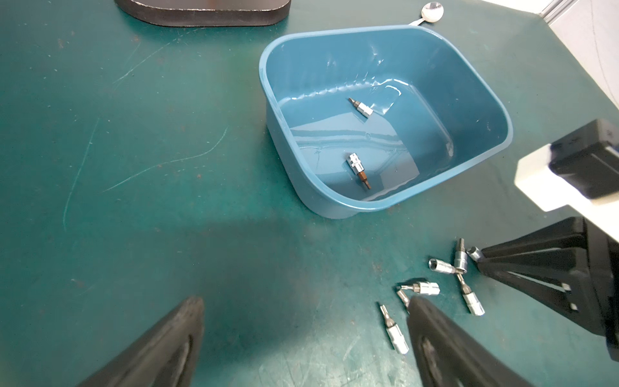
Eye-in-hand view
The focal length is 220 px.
the spot at pixel (497,129) observed depth - 22.6cm.
depth at the spot at pixel (542,34) - 50.8cm.
the spot at pixel (359,16) / the spot at pixel (486,272) distance - 37.2cm.
the spot at pixel (486,272) depth - 21.2cm.
the spot at pixel (237,65) camera depth - 24.7cm.
